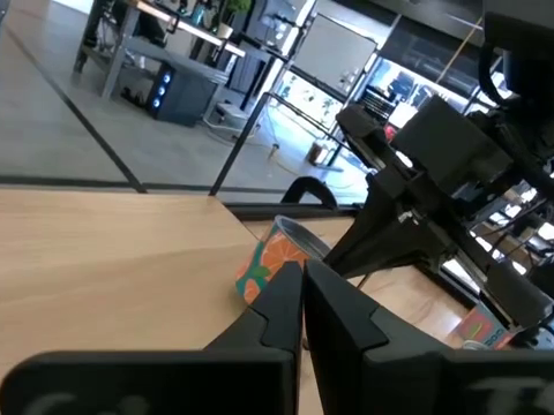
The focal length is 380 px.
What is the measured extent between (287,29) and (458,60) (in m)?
1.857

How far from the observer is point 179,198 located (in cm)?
39.5

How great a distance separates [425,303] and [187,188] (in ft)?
7.144

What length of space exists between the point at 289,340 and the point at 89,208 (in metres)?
0.290

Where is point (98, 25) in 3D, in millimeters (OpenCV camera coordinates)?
(-1629, -1660, 3360)

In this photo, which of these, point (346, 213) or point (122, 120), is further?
point (122, 120)

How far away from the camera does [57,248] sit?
249mm

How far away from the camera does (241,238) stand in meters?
0.392

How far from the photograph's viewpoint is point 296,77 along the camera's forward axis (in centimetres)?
441.4

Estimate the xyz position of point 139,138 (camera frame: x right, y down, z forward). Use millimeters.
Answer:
(-1077, -535, 2890)

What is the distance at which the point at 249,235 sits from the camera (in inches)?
15.99

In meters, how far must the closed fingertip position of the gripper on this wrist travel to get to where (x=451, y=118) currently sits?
0.132

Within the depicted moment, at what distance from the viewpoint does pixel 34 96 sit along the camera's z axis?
2.557m

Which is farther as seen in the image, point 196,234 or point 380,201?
point 196,234

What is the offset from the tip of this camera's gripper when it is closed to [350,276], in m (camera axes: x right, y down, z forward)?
(0.043, 0.027, 0.147)

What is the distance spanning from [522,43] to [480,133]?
0.159ft

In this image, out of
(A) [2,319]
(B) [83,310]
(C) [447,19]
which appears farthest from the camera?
(C) [447,19]

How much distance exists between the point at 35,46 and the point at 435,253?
4308 millimetres

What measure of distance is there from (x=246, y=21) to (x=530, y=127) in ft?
13.507

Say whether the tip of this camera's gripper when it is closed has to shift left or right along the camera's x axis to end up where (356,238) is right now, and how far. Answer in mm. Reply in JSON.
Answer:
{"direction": "right", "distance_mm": 46}

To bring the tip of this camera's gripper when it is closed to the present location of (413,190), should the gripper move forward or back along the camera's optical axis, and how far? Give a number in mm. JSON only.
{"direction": "forward", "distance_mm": 129}

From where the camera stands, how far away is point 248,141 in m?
4.432

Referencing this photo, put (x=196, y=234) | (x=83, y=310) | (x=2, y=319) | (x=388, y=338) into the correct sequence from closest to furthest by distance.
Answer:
(x=388, y=338)
(x=2, y=319)
(x=83, y=310)
(x=196, y=234)

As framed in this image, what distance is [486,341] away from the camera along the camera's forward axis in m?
0.545

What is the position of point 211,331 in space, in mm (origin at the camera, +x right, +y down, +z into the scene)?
(-45, 86, 255)

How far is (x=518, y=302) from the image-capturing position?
197mm

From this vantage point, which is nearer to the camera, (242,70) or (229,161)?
(229,161)
